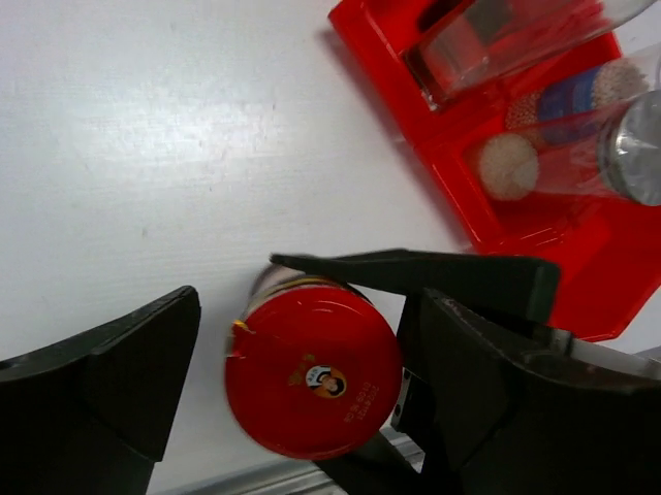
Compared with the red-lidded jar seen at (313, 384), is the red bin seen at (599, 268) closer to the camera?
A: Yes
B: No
B: No
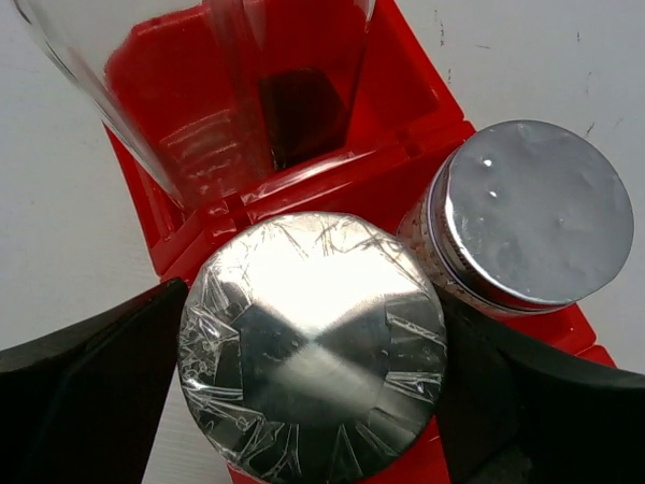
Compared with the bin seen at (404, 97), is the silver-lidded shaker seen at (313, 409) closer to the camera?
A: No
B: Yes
B: Yes
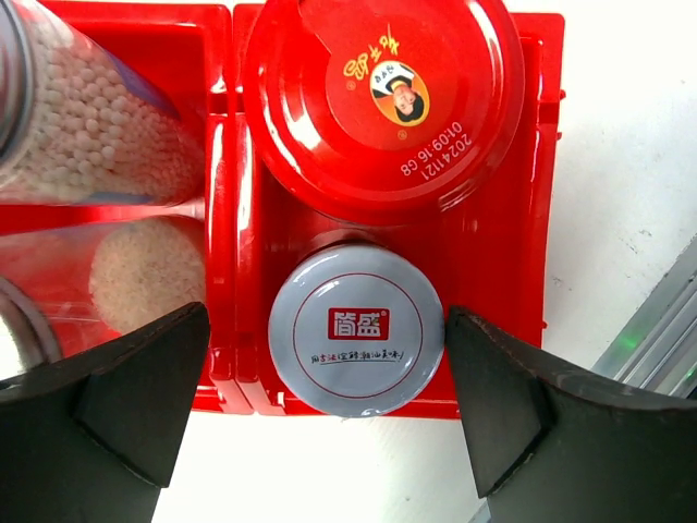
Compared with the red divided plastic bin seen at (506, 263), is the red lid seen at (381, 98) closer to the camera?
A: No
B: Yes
B: Yes
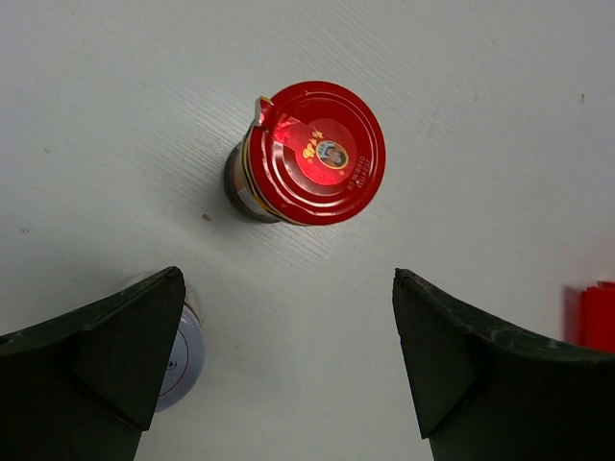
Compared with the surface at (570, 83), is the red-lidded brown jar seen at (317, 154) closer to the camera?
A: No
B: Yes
B: Yes
